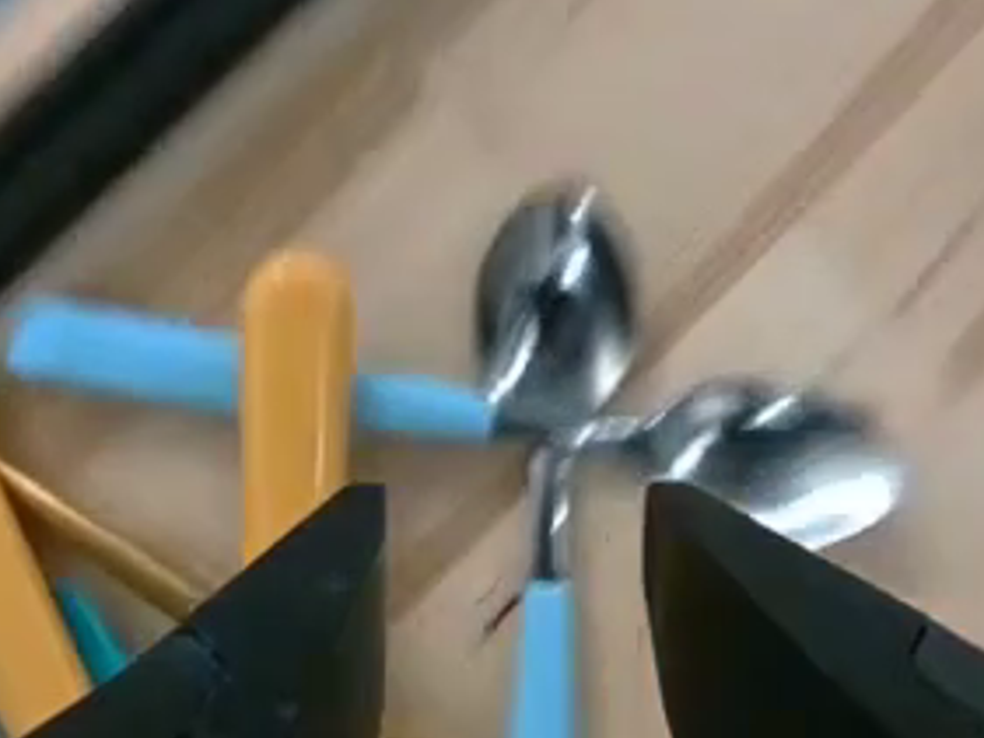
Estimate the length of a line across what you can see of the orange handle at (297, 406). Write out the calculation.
Physical size ≈ 1.8 cm
Edge pixels: (239, 404), (348, 408)
Size in the image = √((348 − 239)² + (408 − 404)²) = 109 px
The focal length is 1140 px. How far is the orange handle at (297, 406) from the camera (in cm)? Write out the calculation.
Distance from the camera = focal length × physical size / size in the image = 1140 × 1.8 / 109 = 18.8 cm
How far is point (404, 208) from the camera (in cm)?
21.2
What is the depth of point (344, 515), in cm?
9.7
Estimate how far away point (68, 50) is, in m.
0.20
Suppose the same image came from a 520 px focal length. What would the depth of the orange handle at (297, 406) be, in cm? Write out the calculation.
Distance from the camera = focal length × physical size / size in the image = 520 × 1.8 / 109 = 8.6 cm
